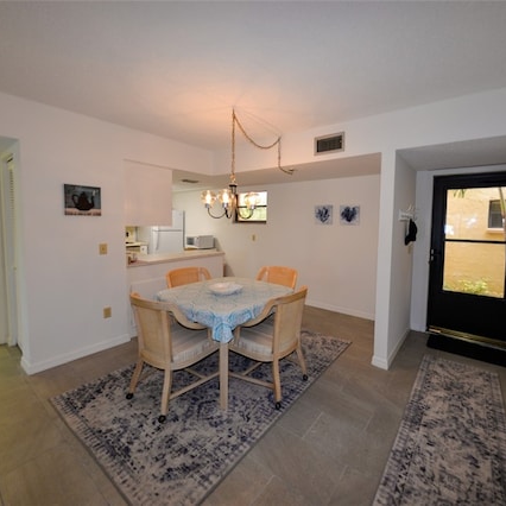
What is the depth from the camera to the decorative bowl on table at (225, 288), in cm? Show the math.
Edge pixels: (208, 287), (242, 287)
Physical span across the line of sight ≈ 31.6 cm
Span in pixels = 242 − 208 = 34 px
Focal length ≈ 280 px
Distance from the camera = focal length × physical span ÷ span in pixels = 280 × 31.6 ÷ 34 = 260.2 cm
